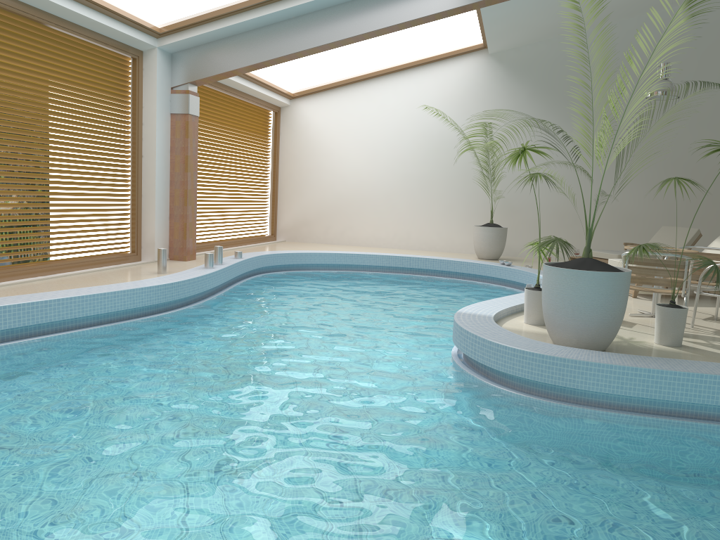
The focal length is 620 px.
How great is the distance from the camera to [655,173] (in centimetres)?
1229

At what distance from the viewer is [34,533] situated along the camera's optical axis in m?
2.43

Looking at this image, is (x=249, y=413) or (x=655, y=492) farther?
(x=249, y=413)

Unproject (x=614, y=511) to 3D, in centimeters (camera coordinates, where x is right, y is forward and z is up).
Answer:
(116, 284, -110)

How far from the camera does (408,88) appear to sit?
43.6ft

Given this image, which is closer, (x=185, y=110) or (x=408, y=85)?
(x=185, y=110)

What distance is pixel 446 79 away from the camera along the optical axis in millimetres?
13087

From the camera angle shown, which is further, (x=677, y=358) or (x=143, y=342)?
(x=143, y=342)

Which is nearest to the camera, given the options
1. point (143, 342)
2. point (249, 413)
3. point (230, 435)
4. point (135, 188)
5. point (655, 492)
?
point (655, 492)

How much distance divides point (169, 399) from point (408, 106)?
1051 cm

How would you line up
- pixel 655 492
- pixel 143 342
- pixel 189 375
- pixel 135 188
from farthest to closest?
1. pixel 135 188
2. pixel 143 342
3. pixel 189 375
4. pixel 655 492

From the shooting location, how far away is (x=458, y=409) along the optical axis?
412 cm

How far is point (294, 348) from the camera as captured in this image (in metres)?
5.53

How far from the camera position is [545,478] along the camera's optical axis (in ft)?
10.3

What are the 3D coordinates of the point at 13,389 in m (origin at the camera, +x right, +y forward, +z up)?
(-2.27, 4.08, -0.78)

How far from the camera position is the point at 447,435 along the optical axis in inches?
144

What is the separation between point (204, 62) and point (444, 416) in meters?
7.03

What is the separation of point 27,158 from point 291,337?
4042mm

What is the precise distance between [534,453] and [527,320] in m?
2.51

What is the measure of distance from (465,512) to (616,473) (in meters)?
0.99

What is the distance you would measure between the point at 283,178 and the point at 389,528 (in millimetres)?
12157

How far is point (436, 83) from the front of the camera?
1314cm

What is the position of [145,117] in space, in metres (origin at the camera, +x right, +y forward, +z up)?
(-3.09, 8.97, 2.19)
